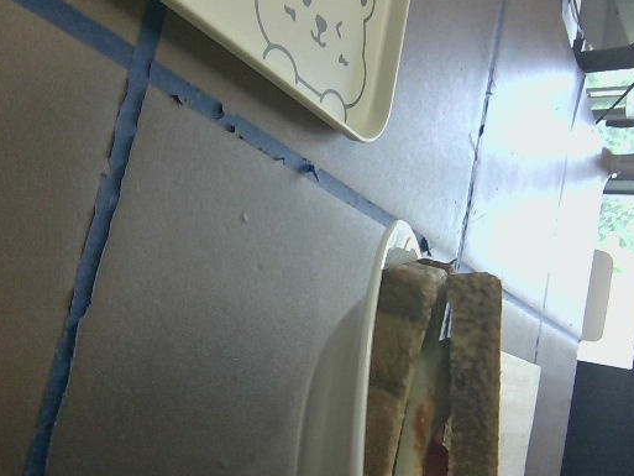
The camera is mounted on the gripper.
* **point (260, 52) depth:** 28.9 cm
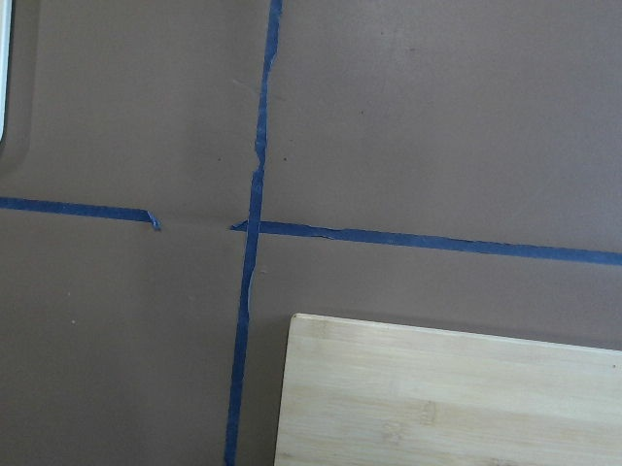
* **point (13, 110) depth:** 38.4 cm
